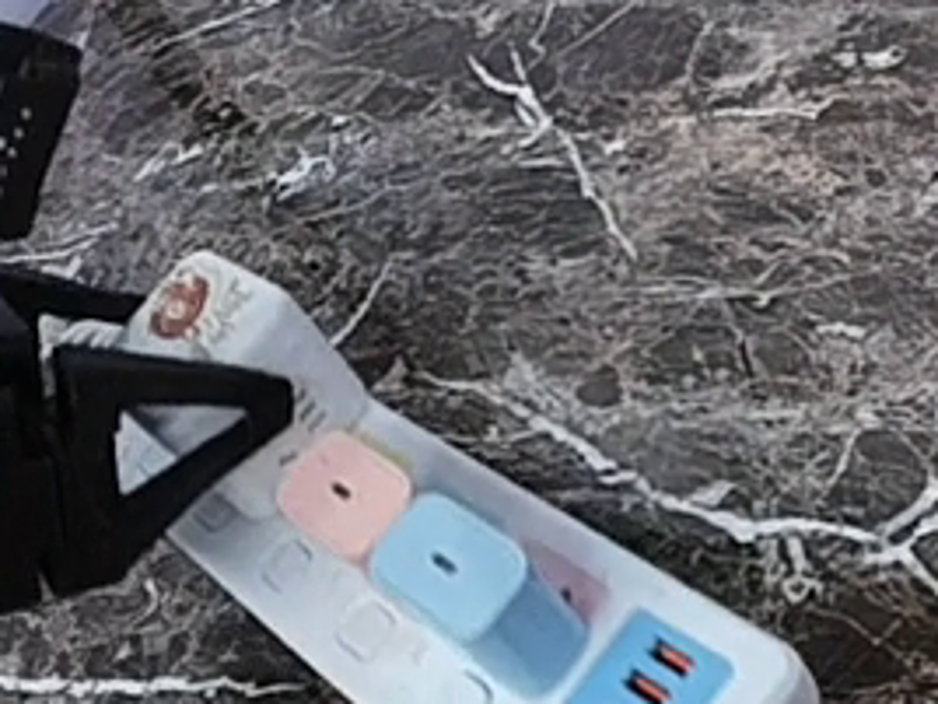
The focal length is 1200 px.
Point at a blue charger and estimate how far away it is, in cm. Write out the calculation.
Position in the image: (442, 562)
Opposite edges: (395, 523), (573, 664)
Size in pixels = sqrt((573 - 395)^2 + (664 - 523)^2) = 227 px
Actual size: about 5.7 cm
Distance from the camera = focal length * actual size / size in pixels = 1200 * 5.7 / 227 = 30.1 cm
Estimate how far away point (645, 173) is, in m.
0.443
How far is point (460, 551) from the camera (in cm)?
28.7
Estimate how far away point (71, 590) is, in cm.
29.9
